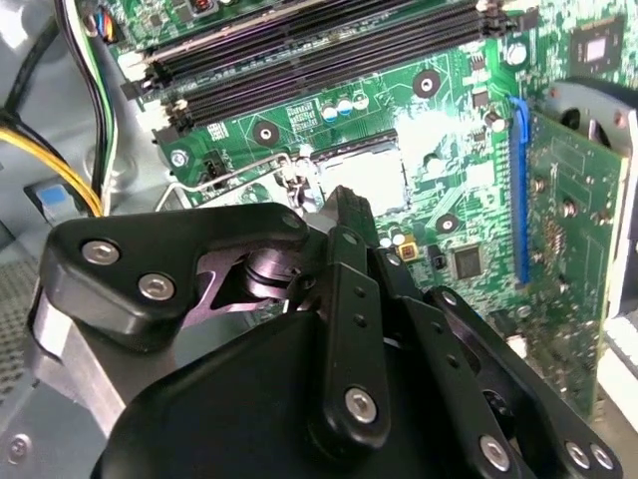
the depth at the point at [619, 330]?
229 mm.

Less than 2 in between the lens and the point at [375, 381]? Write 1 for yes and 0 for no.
0

